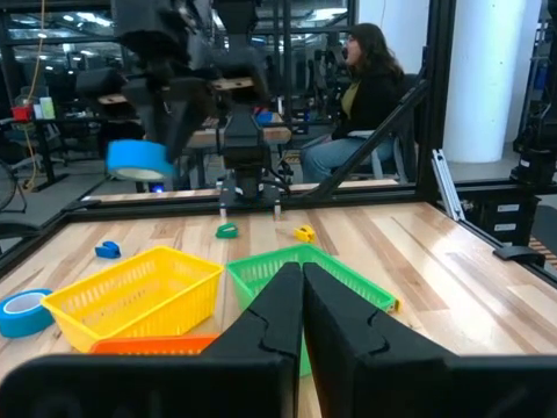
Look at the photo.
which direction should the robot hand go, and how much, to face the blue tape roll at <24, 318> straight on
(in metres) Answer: left 0.271, then down 0.187
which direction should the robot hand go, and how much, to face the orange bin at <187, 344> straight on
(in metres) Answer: left 0.075, then down 0.143
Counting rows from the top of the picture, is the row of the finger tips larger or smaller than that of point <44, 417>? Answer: Smaller
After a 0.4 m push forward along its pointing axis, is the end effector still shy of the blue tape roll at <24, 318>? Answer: No
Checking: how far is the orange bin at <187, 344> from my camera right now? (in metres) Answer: 0.296
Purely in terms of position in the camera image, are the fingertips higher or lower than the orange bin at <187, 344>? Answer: Higher
